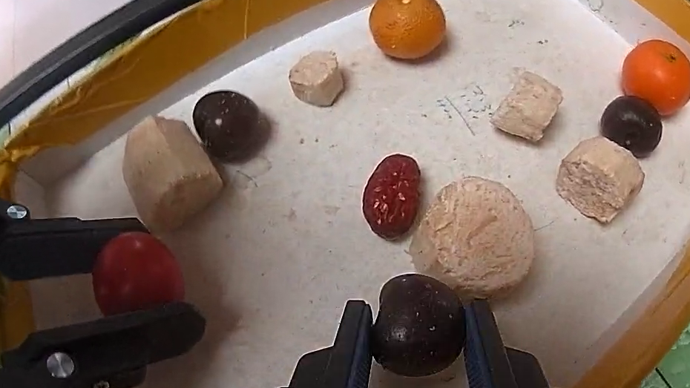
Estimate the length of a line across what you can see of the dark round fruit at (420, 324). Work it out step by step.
Real size ≈ 2.6 cm
Opposite edges: (409, 375), (431, 277)
Size in pixels = √((431 - 409)² + (375 - 277)²) = 100 px
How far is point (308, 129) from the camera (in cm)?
17.8
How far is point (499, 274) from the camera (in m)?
0.126
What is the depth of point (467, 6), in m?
0.216
